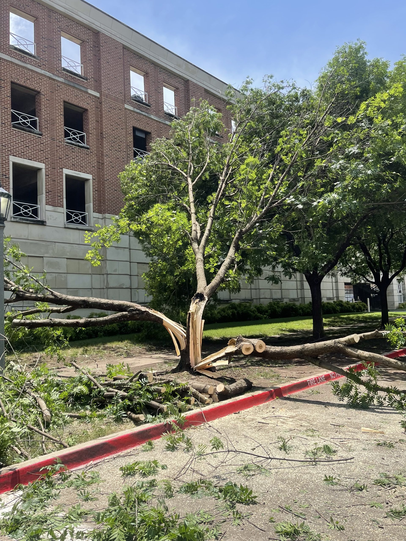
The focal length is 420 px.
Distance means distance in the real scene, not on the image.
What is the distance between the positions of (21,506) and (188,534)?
1.63 metres

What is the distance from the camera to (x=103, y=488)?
12.9 ft

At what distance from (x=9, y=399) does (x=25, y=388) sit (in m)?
0.46

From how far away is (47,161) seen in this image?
18.5m

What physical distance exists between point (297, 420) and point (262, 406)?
1002 millimetres

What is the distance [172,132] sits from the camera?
1706 cm

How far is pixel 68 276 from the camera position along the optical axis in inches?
747

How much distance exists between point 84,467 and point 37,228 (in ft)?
49.5

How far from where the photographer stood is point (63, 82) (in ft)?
64.1

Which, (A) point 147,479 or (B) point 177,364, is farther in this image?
(B) point 177,364

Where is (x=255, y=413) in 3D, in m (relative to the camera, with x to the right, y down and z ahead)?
(0.80, 2.19, 6.41)

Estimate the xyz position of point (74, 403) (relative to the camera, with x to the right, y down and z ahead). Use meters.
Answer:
(-2.06, 2.13, 6.71)

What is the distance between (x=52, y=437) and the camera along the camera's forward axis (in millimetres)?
4777

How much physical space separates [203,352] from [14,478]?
339 inches

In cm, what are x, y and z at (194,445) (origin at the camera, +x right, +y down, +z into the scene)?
(-10, 211, 507)

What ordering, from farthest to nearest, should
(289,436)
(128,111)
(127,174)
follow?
(128,111), (127,174), (289,436)

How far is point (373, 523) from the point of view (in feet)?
10.3

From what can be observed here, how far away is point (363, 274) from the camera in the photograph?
83.7ft

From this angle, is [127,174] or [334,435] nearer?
[334,435]

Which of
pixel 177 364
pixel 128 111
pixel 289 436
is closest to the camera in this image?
pixel 289 436

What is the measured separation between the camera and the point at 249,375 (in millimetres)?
9289

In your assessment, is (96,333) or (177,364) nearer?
(177,364)

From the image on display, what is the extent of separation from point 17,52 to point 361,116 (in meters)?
14.9
